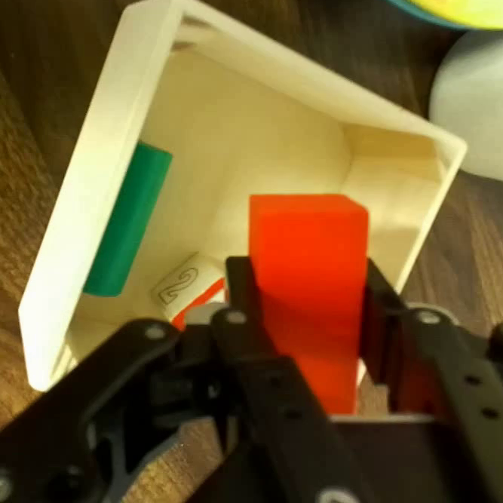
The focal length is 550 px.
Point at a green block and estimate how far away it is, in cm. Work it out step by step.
Location: (130, 221)
Edge pixels: (100, 296), (155, 148)
Size in the image = √((155 - 100)² + (296 - 148)²) = 158 px
Physical size ≈ 6.3 cm
Depth = focal length · physical size / size in the image = 550 · 6.3 / 158 = 21.9 cm
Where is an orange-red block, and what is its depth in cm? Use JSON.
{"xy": [311, 247], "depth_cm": 14.7}
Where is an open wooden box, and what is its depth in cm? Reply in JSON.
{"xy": [87, 174], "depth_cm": 19.6}
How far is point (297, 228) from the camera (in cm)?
14.6
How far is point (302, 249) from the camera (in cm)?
14.7
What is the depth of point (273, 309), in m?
0.150
